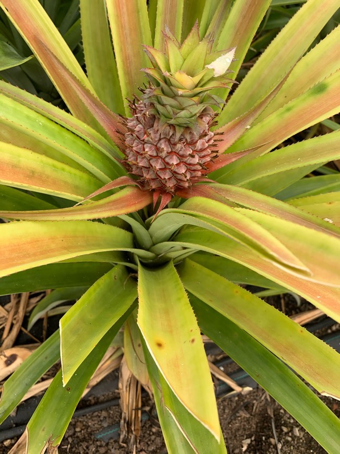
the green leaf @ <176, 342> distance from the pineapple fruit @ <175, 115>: 23.1 cm
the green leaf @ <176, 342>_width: 5.1 cm
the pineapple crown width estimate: 9.4 cm
